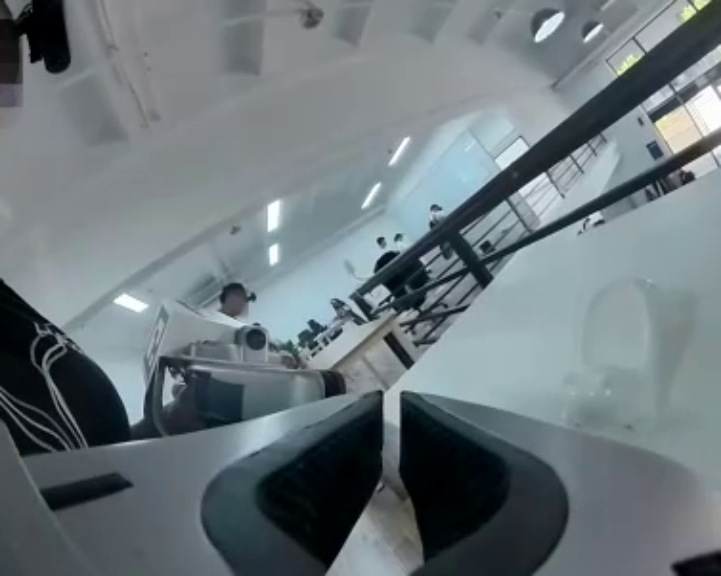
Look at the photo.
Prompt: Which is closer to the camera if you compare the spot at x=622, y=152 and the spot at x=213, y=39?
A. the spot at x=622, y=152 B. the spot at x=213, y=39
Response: B

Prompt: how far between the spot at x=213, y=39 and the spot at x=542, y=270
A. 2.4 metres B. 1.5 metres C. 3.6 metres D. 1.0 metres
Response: C

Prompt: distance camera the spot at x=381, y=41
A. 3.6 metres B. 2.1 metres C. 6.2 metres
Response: A

